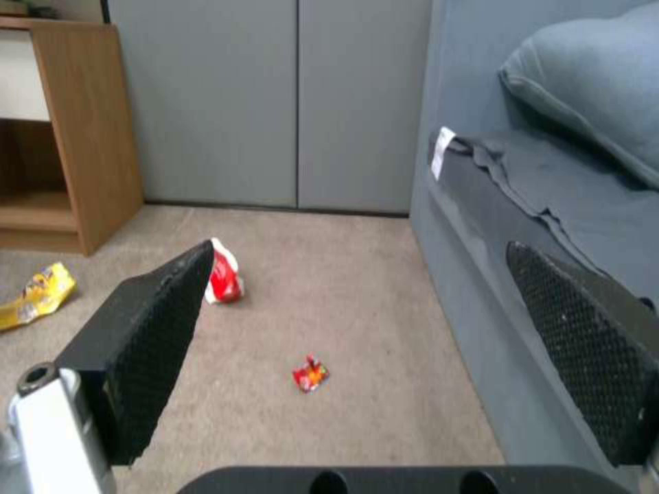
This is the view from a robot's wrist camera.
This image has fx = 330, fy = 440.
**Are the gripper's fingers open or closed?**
Open

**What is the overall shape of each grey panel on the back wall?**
Rectangular

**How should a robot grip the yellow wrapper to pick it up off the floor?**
Pinch it gently

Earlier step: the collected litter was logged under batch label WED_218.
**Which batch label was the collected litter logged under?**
WED_218

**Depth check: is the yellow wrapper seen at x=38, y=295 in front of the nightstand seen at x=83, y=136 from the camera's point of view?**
Yep.

